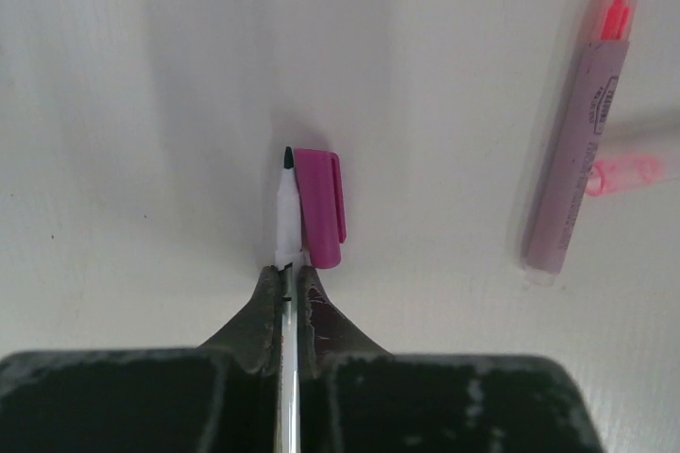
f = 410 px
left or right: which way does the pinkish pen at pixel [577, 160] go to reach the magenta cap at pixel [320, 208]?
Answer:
left
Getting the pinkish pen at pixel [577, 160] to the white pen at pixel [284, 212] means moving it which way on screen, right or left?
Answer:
left
